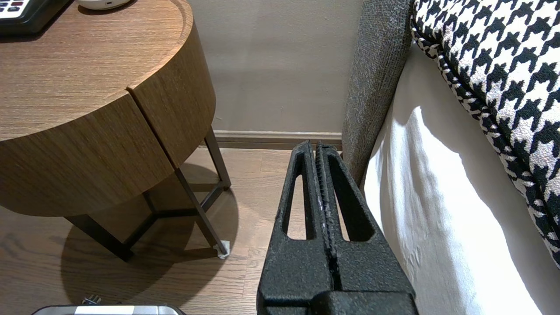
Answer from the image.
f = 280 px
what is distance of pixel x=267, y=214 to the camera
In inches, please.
34.1in.
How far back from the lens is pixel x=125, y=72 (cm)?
36.0cm.
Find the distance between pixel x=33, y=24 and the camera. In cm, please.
41.2cm.
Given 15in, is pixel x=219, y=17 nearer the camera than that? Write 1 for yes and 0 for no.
0
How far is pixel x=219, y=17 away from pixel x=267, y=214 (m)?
0.548m.
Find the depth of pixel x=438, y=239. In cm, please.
27.6cm.
